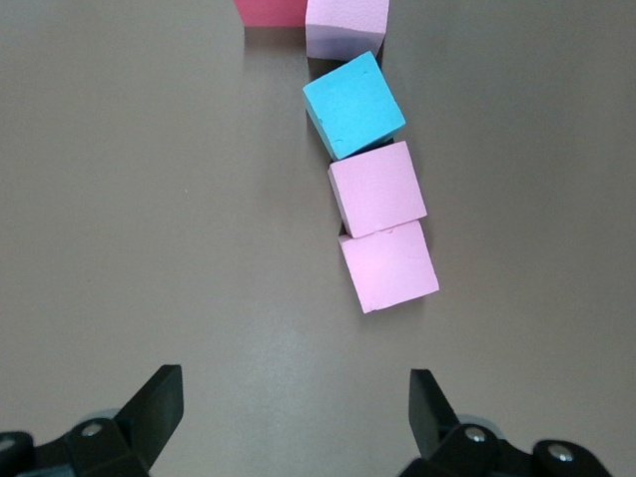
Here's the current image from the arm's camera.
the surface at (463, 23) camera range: 0.344 m.
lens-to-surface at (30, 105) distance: 0.354 m.
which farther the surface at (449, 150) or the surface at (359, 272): The surface at (449, 150).
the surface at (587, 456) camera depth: 0.094 m.
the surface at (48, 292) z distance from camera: 0.369 m.
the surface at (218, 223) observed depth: 0.362 m.
